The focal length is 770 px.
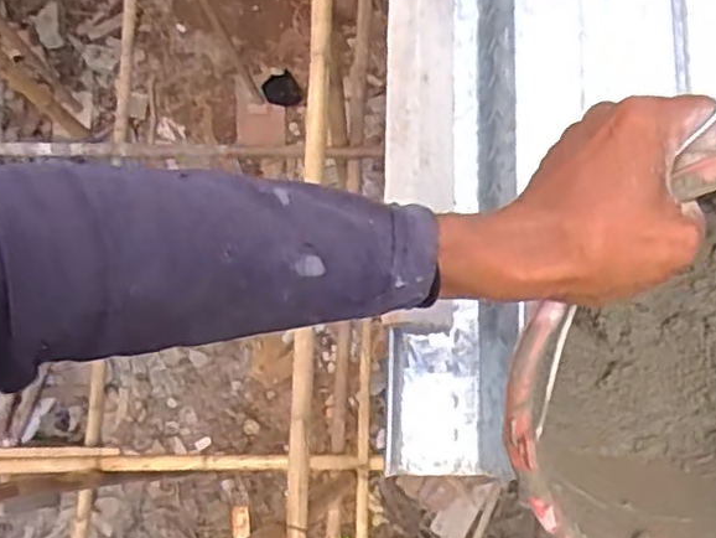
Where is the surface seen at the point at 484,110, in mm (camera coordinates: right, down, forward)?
(110, -135, 650)

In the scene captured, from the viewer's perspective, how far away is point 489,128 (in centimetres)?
63.7

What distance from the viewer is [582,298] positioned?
12.77 inches

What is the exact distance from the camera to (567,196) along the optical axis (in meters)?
0.32

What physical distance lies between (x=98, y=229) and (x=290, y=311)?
7.9 centimetres

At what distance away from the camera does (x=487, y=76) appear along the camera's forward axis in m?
0.65

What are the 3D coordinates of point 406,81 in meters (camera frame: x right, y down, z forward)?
(0.041, -0.151, 0.623)

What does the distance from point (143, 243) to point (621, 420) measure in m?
0.34

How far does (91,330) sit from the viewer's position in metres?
0.30

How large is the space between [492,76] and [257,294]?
41.1 centimetres

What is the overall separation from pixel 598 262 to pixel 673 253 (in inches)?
1.31

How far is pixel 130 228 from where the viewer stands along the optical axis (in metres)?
0.30

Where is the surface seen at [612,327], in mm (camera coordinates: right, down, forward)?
(172, 40, 500)

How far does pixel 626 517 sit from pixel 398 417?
0.21 metres

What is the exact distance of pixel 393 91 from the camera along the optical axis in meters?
0.63

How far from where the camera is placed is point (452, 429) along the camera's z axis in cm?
61.0

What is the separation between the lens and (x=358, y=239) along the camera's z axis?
0.31 metres
